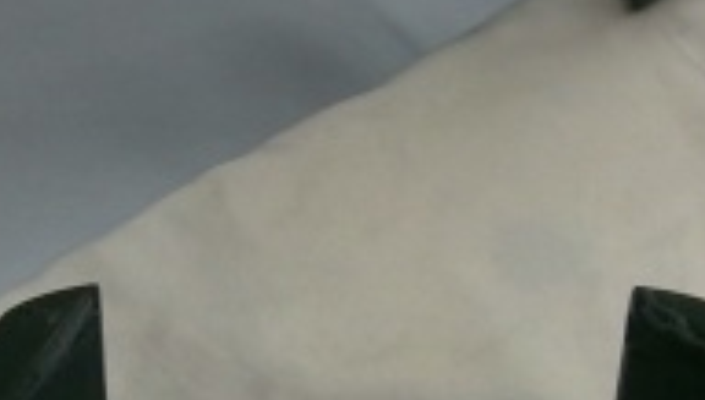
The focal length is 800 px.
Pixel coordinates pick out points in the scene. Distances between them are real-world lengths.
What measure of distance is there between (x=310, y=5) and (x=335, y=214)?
95 mm

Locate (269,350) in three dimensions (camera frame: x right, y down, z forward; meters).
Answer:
(-0.020, 0.035, 0.184)

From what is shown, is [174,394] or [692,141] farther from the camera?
[692,141]

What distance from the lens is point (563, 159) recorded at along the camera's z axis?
234 millimetres

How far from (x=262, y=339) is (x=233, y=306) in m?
0.01

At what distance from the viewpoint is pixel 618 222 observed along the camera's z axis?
0.23 metres

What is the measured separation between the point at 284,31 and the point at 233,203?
0.08m

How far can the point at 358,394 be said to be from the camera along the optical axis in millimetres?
181

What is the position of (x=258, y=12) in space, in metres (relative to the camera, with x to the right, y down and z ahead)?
(-0.032, -0.061, 0.272)

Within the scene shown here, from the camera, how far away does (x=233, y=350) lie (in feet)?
0.60

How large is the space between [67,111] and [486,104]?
0.12m

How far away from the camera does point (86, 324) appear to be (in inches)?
3.48

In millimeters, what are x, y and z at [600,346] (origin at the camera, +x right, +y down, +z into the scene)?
(61, 37, 200)

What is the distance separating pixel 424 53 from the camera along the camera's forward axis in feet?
0.89

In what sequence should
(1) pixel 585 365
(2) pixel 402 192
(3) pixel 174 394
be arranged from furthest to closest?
(2) pixel 402 192
(1) pixel 585 365
(3) pixel 174 394

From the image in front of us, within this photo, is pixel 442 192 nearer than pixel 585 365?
No

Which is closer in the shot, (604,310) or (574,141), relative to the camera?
(604,310)

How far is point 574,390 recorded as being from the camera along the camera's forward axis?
188 mm

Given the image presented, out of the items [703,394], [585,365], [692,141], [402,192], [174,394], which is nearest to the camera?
[703,394]

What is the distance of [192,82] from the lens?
24.5 centimetres

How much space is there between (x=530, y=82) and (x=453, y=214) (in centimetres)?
5.4

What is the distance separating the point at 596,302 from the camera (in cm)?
20.8

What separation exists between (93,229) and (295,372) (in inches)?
2.62
